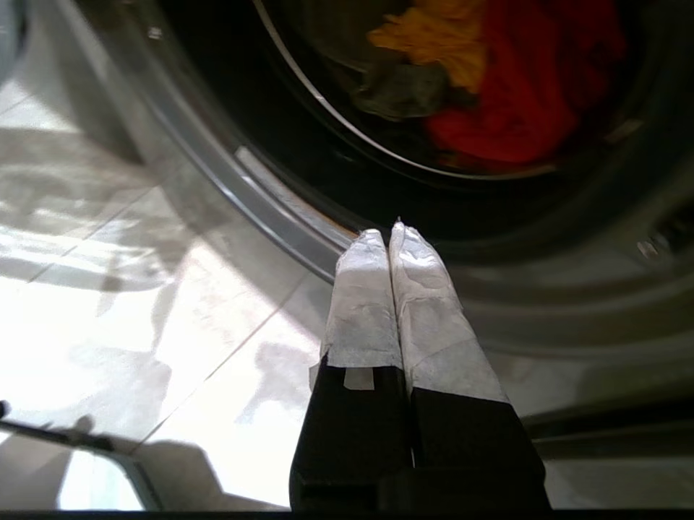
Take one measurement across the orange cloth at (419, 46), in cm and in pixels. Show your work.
Actual size ~ 13.7 cm
Edges: (377, 46), (485, 46)
Size in the image = 485 - 377 = 108 px
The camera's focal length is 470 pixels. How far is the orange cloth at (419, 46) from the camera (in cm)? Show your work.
Depth = focal length * actual size / size in the image = 470 * 13.7 / 108 = 59.6 cm
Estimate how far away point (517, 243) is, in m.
0.303
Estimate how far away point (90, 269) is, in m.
0.776
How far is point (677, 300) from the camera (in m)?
0.252
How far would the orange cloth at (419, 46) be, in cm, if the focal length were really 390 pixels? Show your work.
Depth = focal length * actual size / size in the image = 390 * 13.7 / 108 = 49.5 cm
